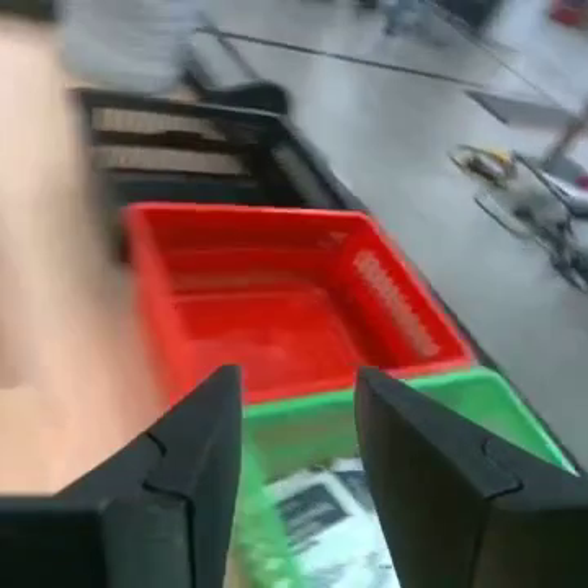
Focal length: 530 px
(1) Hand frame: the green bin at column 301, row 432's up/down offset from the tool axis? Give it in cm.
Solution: down 7.1 cm
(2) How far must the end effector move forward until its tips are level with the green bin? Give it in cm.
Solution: 8.6 cm
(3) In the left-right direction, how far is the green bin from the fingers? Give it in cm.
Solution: right 1.1 cm
